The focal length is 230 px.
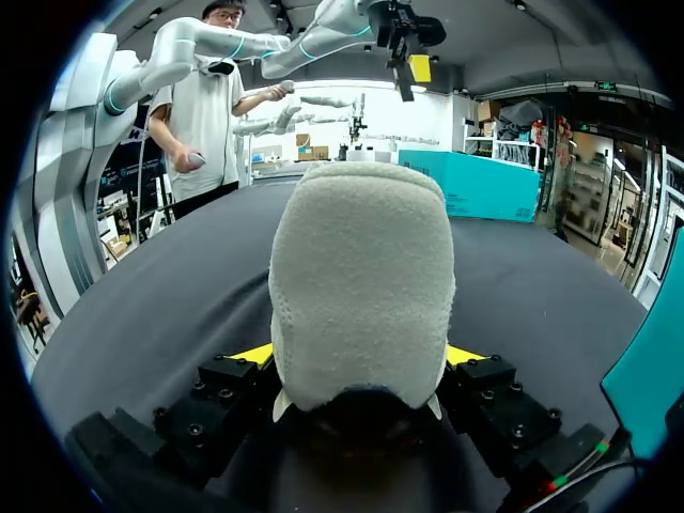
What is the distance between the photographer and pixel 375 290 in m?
0.06

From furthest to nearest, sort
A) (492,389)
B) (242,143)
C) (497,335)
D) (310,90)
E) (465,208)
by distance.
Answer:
(310,90) → (242,143) → (465,208) → (497,335) → (492,389)

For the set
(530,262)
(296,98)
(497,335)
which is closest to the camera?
(497,335)

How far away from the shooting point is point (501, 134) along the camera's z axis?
276.8cm

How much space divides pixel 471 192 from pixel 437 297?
0.45m

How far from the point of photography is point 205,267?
0.24 meters

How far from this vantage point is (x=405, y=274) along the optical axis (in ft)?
0.20

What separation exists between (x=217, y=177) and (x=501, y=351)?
0.99m

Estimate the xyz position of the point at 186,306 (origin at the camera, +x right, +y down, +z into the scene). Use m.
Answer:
(-0.171, 0.043, 0.172)

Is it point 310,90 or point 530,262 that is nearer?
point 530,262

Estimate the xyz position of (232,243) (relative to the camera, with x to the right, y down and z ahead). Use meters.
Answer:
(-0.195, -0.030, 0.307)

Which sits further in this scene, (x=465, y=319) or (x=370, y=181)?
(x=465, y=319)

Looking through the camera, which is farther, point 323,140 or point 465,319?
point 323,140

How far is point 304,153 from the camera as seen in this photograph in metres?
4.08

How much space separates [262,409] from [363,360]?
5.2cm

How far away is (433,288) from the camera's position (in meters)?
0.06

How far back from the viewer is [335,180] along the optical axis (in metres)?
0.06

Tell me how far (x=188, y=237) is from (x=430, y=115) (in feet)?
16.71

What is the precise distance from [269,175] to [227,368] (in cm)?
147.4

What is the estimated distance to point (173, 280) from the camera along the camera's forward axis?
0.21 metres

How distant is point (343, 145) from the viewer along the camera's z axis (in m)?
3.64

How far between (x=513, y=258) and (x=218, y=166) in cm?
98.4

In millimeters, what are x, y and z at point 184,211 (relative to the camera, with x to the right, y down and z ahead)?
(-695, -206, 678)
